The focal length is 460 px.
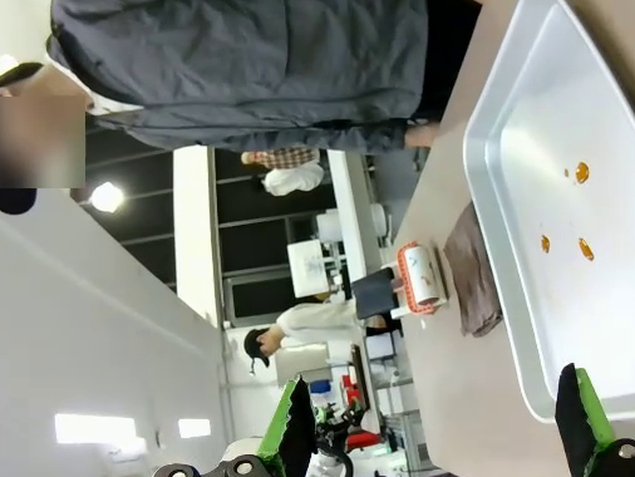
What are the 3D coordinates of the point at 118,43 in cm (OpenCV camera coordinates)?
(-27.6, -26.8, 55.3)

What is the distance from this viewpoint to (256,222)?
19.110ft

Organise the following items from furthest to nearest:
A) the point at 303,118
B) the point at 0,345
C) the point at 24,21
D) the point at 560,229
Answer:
the point at 24,21 → the point at 0,345 → the point at 303,118 → the point at 560,229

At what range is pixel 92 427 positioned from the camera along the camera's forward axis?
2.39 m

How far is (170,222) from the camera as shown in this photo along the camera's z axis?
212.29 inches

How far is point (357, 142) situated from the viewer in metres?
0.84

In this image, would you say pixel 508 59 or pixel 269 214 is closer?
pixel 508 59

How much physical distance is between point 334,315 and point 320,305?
0.383ft

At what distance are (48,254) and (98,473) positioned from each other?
1.33 metres

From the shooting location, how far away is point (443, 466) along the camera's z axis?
3.114 feet

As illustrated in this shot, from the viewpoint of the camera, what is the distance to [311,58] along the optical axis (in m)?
0.60

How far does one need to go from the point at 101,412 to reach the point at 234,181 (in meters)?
3.81

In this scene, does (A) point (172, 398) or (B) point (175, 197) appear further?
(B) point (175, 197)

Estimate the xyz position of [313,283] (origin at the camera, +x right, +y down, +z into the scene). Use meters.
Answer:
(-0.052, 0.500, 5.139)

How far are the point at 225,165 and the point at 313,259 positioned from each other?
68.51 inches

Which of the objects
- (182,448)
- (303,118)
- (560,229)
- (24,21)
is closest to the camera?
(560,229)

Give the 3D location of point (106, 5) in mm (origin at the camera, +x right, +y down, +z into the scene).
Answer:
(-290, -315, 522)

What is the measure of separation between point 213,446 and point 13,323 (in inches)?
122.78

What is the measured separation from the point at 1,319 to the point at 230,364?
11.740 ft

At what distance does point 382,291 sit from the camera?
835 millimetres

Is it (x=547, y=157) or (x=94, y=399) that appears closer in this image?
(x=547, y=157)

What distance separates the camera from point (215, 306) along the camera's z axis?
5.17 m

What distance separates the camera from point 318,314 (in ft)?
8.75
